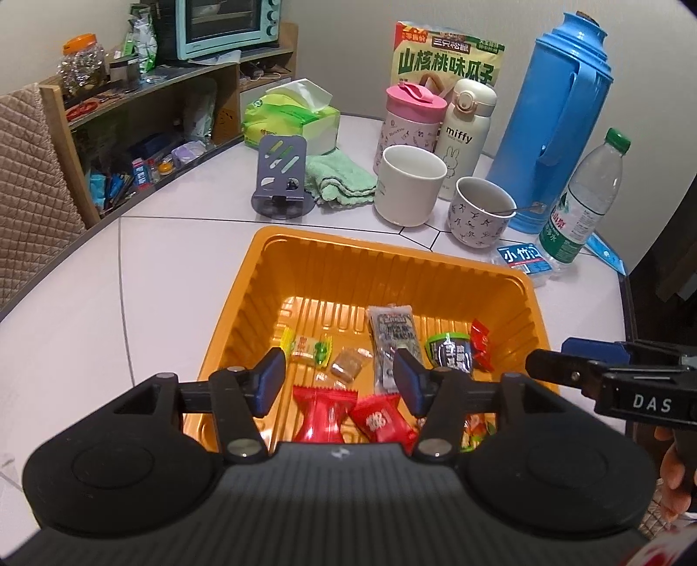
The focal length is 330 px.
the white mug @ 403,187 is the destination; in depth from the camera, the red packet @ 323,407 goes farther
Toward the red packet, the green cloth @ 335,180 must move in the image in this vertical direction: down.
the depth move for the green cloth @ 335,180 to reach the red packet, relative to the camera, is closer
